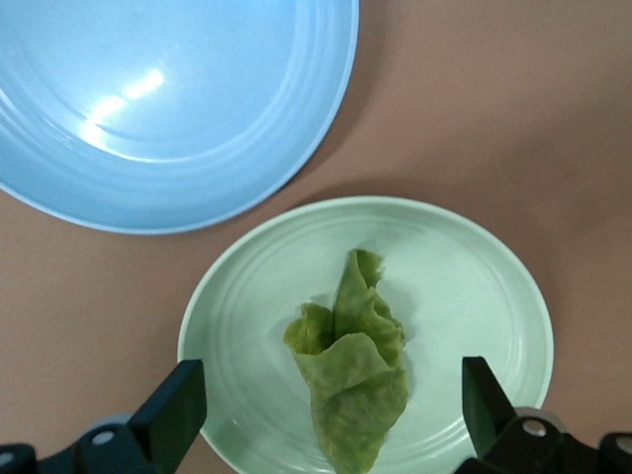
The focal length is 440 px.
For alignment with the pale mint round plate at (497, 292), would you move the gripper left or right? Right
